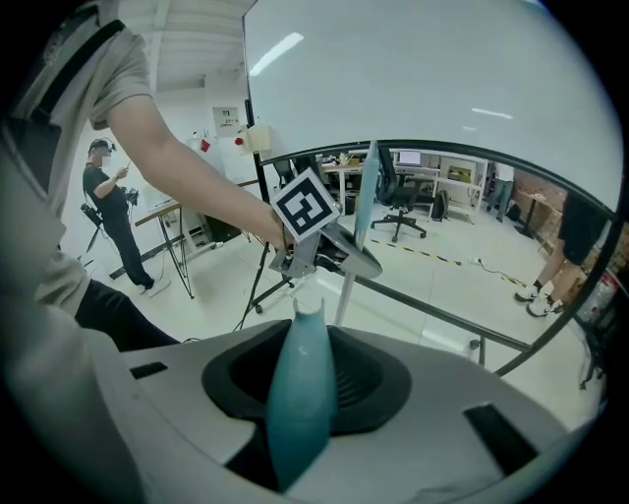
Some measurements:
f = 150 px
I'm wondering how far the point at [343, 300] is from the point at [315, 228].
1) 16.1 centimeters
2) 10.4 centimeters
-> 1
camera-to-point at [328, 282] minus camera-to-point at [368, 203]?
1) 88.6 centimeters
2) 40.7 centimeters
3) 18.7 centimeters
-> 1
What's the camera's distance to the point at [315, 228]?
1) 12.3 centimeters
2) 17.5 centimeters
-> 2
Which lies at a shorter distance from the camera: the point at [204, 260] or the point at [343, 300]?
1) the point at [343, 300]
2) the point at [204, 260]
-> 1
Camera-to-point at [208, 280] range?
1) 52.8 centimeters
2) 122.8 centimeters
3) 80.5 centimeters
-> 2
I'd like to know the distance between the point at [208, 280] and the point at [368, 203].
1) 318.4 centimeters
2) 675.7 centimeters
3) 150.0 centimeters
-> 3
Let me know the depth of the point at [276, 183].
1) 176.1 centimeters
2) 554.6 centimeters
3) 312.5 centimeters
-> 3
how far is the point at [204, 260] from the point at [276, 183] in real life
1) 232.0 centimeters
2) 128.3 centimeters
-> 1
